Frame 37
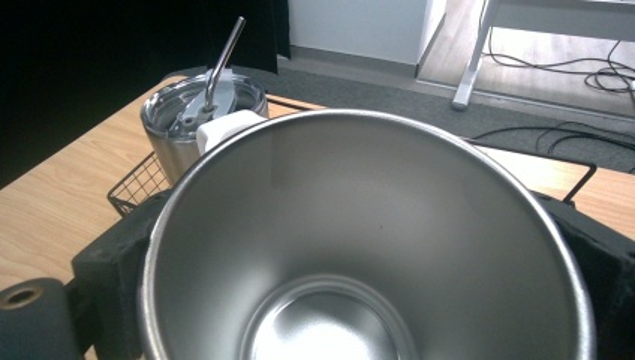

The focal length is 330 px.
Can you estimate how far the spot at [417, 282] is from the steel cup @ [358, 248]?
1.9 centimeters
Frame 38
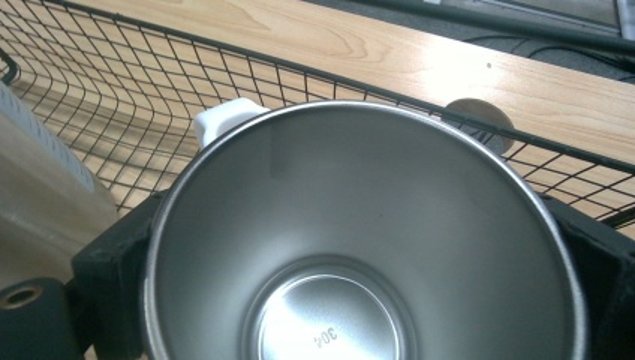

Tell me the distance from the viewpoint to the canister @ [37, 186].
12.0 centimeters
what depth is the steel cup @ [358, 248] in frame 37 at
10.0 centimeters
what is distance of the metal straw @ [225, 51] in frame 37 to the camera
22.6 centimeters
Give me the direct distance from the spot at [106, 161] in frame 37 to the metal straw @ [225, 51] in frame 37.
32.3 centimeters
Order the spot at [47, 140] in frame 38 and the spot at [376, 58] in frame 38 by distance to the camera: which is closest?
the spot at [47, 140] in frame 38
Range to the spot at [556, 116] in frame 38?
22.8 centimeters
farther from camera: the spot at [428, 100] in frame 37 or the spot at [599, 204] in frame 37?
the spot at [428, 100] in frame 37
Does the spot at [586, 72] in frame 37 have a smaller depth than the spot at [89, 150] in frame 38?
no
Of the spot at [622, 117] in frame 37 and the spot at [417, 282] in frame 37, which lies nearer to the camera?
the spot at [417, 282] in frame 37
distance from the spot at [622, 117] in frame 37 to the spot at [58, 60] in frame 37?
227.3 centimeters
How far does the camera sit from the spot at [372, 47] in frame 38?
25.8 centimeters
